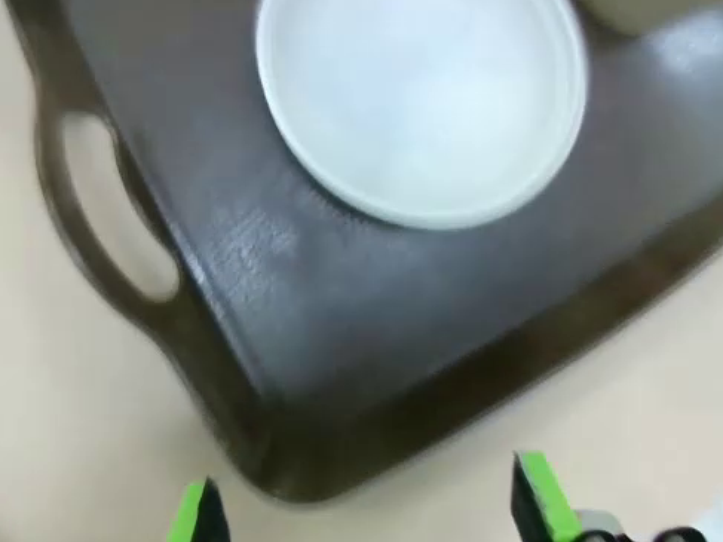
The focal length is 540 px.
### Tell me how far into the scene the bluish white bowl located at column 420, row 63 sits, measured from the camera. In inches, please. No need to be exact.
8

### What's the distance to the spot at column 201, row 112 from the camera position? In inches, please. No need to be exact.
8

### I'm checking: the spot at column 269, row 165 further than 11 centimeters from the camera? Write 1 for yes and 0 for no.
1

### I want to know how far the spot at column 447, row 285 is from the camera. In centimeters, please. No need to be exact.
24

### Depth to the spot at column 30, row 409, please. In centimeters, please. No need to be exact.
20

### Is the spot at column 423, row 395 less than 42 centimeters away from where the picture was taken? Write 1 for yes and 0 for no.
1

